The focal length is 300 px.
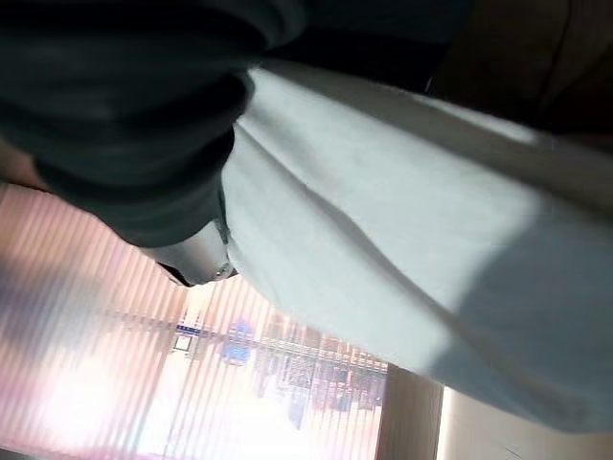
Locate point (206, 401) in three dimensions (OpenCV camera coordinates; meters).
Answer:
(-0.300, 0.549, 1.065)

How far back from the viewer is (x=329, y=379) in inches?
43.01

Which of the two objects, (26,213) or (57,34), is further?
(26,213)

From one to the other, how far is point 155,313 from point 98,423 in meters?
0.398

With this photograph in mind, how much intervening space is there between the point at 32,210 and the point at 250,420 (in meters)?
1.149

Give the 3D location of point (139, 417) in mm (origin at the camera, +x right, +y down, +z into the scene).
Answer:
(-526, 596, 1046)

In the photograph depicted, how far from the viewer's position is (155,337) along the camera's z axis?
3.643ft

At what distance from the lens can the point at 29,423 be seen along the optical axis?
3.359 feet

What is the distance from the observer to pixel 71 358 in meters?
1.083

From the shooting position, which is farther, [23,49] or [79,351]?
[79,351]

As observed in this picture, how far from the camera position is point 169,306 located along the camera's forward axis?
113.4 centimetres

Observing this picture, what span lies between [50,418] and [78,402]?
102 mm

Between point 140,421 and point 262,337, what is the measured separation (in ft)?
1.626

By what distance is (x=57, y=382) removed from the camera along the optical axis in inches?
41.82

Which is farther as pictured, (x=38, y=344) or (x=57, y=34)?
(x=38, y=344)

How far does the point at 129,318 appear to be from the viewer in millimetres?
1121

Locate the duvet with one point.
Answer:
(383,249)

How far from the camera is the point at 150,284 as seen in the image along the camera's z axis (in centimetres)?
114.5
